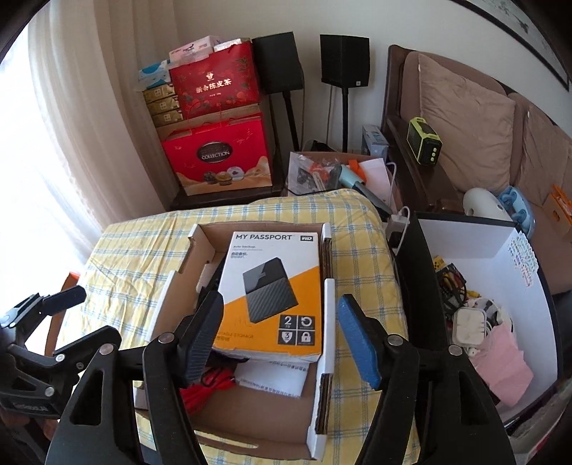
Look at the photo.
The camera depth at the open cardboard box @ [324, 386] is 15.0 cm.
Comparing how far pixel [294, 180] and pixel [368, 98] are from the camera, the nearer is pixel [294, 180].
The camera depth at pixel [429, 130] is 42.7 cm.
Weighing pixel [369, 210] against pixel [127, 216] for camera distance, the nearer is pixel [369, 210].
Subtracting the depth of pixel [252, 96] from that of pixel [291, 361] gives -38.3 cm.
